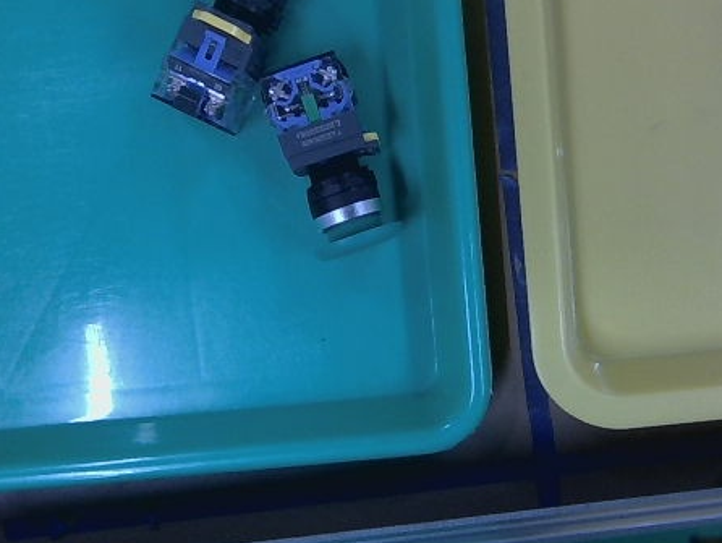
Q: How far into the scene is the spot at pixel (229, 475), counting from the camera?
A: 34 cm
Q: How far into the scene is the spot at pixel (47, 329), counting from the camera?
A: 34 cm
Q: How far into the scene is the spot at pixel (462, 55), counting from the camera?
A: 30 cm
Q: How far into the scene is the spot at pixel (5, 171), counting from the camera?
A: 33 cm
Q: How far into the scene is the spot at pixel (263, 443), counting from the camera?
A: 32 cm
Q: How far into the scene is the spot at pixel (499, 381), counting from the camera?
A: 33 cm
